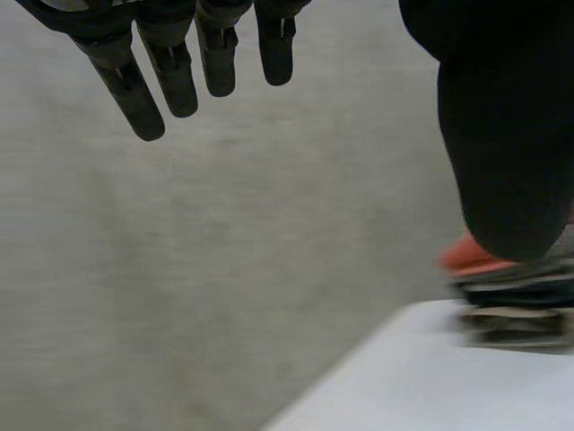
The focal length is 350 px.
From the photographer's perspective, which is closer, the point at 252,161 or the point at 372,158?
the point at 252,161

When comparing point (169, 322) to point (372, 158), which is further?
point (372, 158)

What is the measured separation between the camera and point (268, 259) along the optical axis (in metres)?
0.77

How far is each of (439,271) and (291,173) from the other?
59.6cm

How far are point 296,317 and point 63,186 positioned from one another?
1.694ft

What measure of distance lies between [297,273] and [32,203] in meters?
0.52

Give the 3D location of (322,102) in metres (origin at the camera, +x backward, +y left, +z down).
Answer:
(-1.002, -0.098, -0.330)

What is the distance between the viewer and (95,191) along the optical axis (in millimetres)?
614

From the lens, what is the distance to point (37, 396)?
0.50 m

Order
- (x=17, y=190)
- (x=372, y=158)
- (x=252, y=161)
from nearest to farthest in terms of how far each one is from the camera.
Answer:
(x=17, y=190), (x=252, y=161), (x=372, y=158)

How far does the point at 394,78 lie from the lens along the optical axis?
1.25 metres

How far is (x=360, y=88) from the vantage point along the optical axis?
1.12m

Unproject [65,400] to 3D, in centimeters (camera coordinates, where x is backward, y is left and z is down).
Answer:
(-51.8, 33.1, 26.9)

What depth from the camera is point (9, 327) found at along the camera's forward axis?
504mm

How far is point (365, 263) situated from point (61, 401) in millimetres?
700

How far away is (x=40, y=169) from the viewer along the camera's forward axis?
0.57 metres

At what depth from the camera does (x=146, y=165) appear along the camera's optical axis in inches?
26.60

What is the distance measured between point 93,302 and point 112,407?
6.57 inches

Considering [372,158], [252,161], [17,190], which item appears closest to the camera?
[17,190]

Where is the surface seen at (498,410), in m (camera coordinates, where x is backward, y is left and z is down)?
(-0.458, -0.276, 0.252)

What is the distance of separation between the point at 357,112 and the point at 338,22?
0.33 metres

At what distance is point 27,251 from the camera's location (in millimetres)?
538

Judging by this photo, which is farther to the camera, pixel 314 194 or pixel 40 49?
pixel 314 194
